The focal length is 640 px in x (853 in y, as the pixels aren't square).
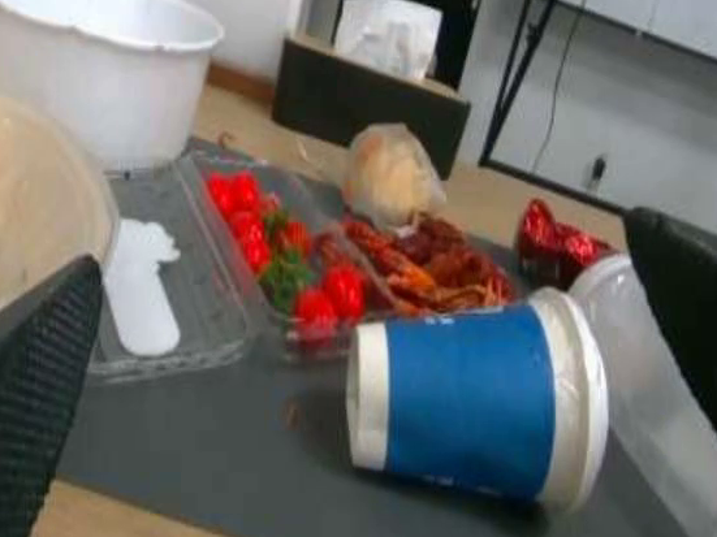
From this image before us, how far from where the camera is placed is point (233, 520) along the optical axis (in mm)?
277

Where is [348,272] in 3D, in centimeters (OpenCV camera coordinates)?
(-0.7, 0.2, 41.8)

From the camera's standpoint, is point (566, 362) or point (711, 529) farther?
point (711, 529)

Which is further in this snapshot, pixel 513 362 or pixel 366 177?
pixel 366 177

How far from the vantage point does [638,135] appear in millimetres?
3037

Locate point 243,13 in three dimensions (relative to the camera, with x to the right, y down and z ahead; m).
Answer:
(-0.141, -0.237, 0.763)

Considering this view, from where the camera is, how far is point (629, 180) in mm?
3104

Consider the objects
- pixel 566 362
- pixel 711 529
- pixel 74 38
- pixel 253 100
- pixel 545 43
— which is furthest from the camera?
pixel 545 43

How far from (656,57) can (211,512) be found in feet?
10.18

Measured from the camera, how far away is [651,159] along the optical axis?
307.5 cm

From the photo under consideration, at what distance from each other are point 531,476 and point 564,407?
0.03 metres

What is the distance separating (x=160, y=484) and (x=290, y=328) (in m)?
0.10

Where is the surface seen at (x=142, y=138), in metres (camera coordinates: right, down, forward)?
(-0.170, -0.076, 0.483)

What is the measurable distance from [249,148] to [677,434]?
16.87 inches

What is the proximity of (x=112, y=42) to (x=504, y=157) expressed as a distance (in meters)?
2.77

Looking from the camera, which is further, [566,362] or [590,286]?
[590,286]

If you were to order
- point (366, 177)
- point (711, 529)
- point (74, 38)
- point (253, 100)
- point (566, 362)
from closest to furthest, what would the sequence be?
point (566, 362) < point (711, 529) < point (74, 38) < point (366, 177) < point (253, 100)

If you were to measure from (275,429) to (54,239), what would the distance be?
13.2 cm

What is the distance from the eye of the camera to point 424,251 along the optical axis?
51.3cm

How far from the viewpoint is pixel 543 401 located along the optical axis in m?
0.31

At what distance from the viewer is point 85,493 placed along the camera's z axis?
260 mm

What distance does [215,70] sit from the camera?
761mm

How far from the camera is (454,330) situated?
0.32 metres
